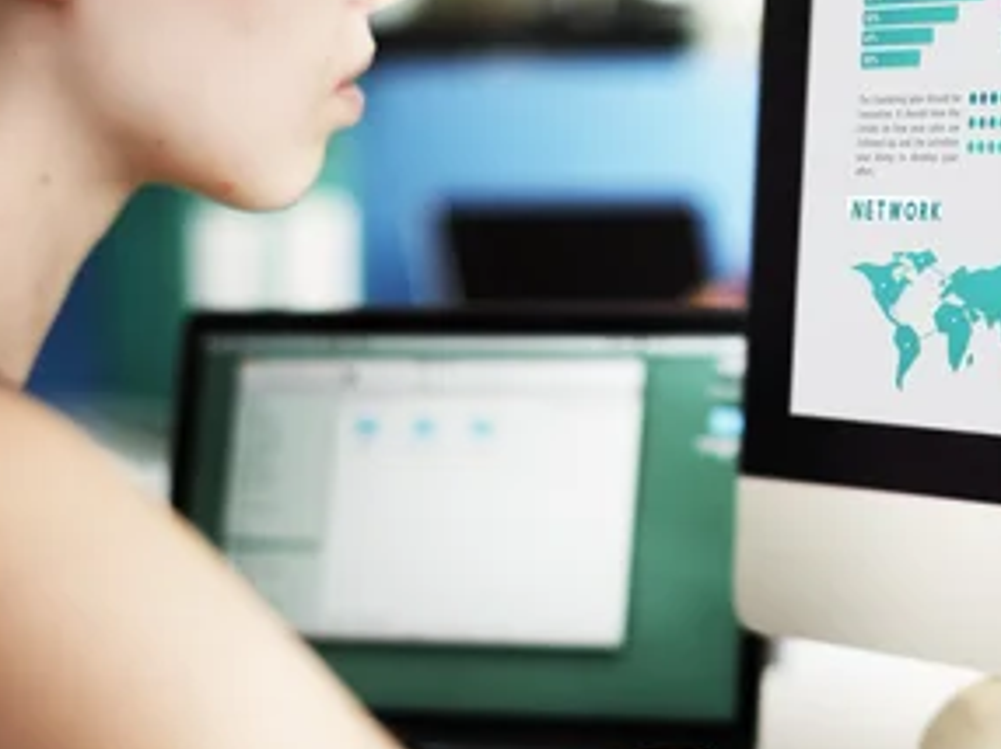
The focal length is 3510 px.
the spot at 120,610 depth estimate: 0.88 metres
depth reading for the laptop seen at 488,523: 1.48 metres
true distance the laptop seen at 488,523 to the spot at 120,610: 0.59 metres
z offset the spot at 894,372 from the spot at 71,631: 0.43 metres
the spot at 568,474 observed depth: 1.48 metres
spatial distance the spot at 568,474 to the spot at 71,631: 0.61 metres
